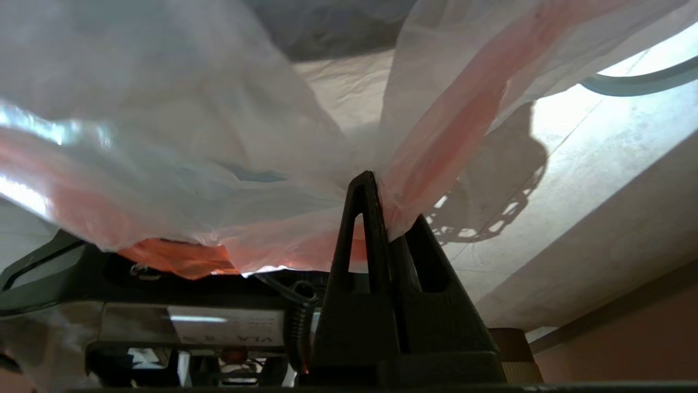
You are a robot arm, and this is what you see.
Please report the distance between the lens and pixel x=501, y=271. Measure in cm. 77.1
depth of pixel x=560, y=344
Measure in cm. 103.6
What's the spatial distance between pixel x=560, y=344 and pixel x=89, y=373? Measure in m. 1.142
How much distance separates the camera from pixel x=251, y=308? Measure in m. 0.272
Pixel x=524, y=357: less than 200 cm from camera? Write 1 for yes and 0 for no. 1
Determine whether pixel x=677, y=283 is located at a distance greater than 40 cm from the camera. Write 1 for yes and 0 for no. 1
